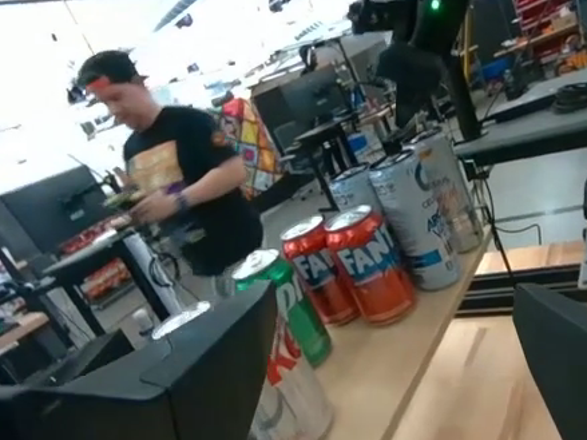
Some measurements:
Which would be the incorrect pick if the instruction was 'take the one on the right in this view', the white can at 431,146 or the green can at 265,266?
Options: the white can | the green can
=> the green can
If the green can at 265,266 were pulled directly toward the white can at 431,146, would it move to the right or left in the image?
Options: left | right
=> right
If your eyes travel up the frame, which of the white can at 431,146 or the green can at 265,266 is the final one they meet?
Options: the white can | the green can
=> the white can
